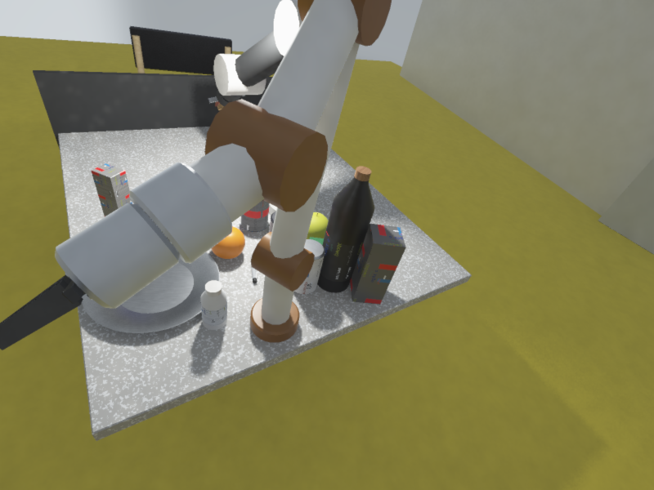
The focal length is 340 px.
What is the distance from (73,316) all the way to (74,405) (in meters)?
0.37

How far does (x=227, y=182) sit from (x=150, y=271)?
0.09 m

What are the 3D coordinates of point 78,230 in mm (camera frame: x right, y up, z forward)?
(-596, 34, 818)

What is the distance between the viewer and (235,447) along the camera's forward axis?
3.589 feet

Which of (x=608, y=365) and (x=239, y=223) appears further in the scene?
(x=608, y=365)

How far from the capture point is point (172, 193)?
0.824 ft

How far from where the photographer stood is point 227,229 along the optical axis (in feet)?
0.93

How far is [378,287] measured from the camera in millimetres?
782

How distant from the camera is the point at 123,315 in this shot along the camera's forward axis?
0.66 m

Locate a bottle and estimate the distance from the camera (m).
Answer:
(346,232), 0.701 m

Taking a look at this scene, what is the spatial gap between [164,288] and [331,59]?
601 mm

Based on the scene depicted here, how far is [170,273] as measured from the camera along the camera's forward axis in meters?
0.77

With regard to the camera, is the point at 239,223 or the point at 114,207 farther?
the point at 239,223

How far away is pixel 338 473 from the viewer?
1.09m

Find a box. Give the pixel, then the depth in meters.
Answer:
[377, 263], 0.730 meters

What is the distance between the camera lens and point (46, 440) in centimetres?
101.4

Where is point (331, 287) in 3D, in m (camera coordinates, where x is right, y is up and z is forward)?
(0.011, -0.100, 0.809)

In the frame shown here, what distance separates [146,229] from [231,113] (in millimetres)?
123

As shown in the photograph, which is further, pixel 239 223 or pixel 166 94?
pixel 166 94
